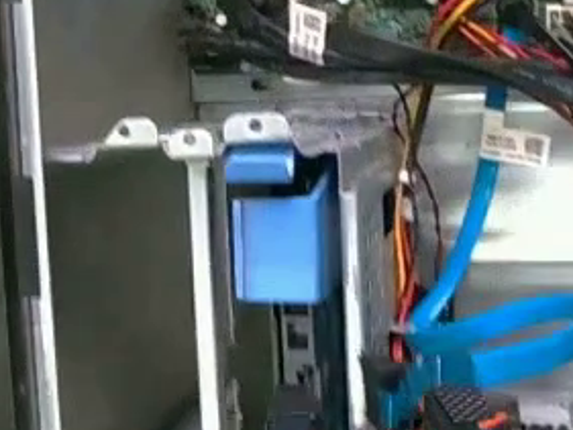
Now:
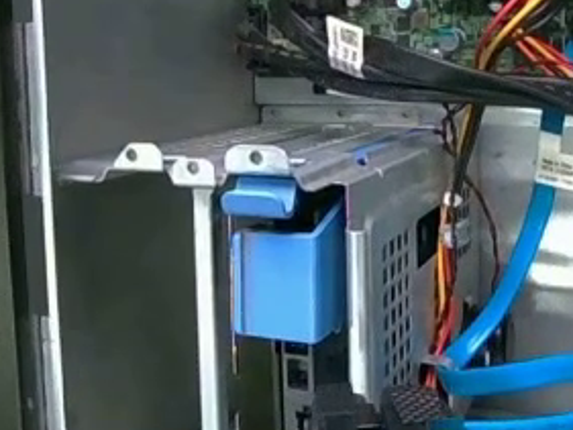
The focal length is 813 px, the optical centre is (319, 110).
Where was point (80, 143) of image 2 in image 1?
[60, 128]
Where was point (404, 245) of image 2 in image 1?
[375, 216]
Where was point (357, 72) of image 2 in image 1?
[318, 57]
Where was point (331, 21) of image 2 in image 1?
[293, 8]
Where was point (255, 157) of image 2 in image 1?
[255, 126]
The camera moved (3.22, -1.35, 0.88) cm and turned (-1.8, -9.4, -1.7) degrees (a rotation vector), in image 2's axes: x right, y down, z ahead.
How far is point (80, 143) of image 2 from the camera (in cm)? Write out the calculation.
Match in image 1: (60, 128)
Lens distortion: small
Without the rotation = (60, 128) rotated by (1.8, 9.4, 1.7) degrees = (201, 97)
Disparity in x = 201 - 80 = 121 px
Pixels from centre = 201 - 319 = -118 px
Depth = (focal length * move right - pixels from centre * move ahead) / disparity = (813 * 3.22 - (-118) * 0.88) / 121 = (2617.86 - (-103.84)) / 121 = 2721.7 / 121 = 22.5 cm
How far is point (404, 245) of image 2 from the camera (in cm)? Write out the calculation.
Match in image 1: (375, 216)
Lens distortion: small
Without the rotation = (375, 216) rotated by (1.8, 9.4, 1.7) degrees = (508, 196)
Disparity in x = 508 - 404 = 104 px
Pixels from centre = 508 - 319 = 189 px
Depth = (focal length * move right - pixels from centre * move ahead) / disparity = (813 * 3.22 - 189 * 0.88) / 104 = (2617.86 - 166.32) / 104 = 2451.54 / 104 = 23.6 cm
